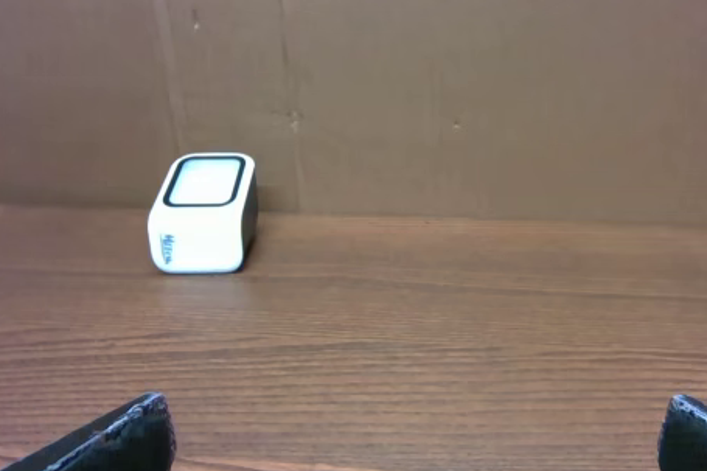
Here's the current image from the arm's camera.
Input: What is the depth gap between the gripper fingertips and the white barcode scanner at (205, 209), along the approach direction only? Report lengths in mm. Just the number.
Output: 383
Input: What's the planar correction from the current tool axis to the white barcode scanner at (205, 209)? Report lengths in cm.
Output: 20.5 to the left and 10.7 down
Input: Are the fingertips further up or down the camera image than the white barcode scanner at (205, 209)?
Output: down
